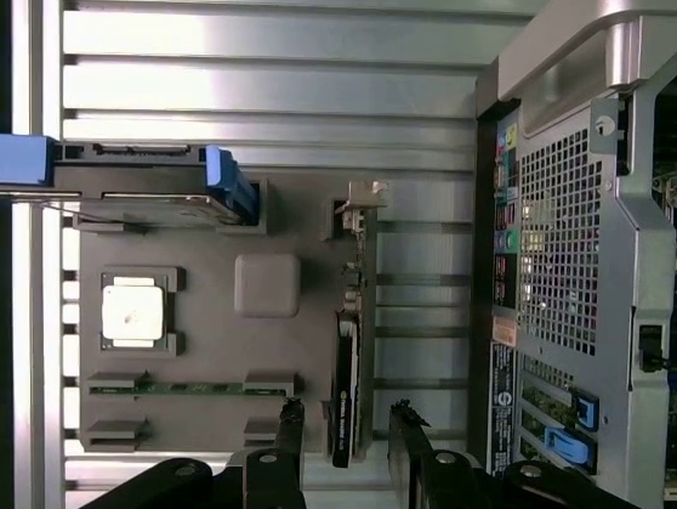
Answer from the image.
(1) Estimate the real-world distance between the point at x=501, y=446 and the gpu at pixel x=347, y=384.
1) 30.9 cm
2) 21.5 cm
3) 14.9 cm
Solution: 3) 14.9 cm
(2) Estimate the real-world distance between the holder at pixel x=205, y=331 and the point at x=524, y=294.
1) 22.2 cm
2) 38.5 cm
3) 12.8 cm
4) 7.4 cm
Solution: 1) 22.2 cm
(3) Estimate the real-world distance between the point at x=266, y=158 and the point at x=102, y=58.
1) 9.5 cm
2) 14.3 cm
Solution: 2) 14.3 cm
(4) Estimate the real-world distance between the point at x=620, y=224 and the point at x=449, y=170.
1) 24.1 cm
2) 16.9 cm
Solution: 2) 16.9 cm
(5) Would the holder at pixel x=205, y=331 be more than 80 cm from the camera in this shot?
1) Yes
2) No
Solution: 2) No
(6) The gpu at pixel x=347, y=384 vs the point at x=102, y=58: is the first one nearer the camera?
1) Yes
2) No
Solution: 1) Yes
